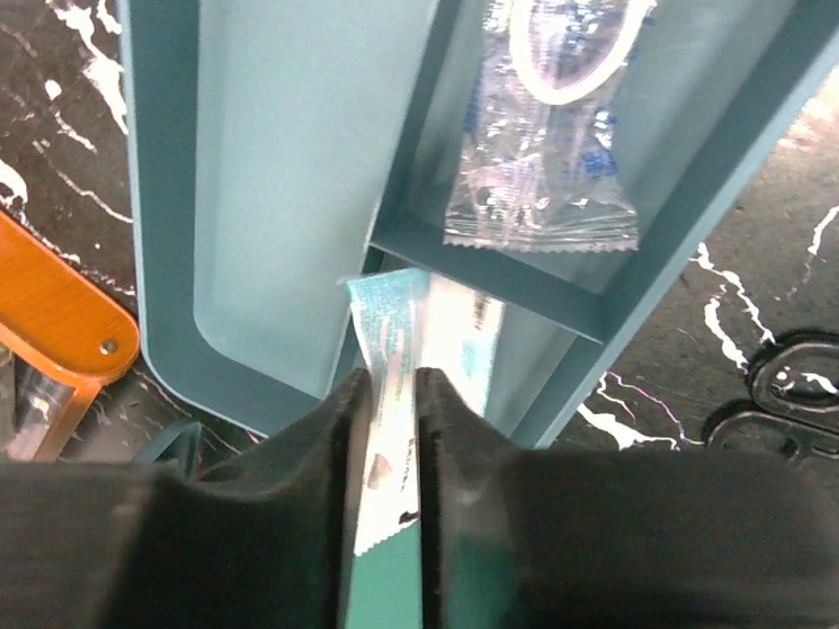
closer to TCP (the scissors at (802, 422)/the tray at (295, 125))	The tray.
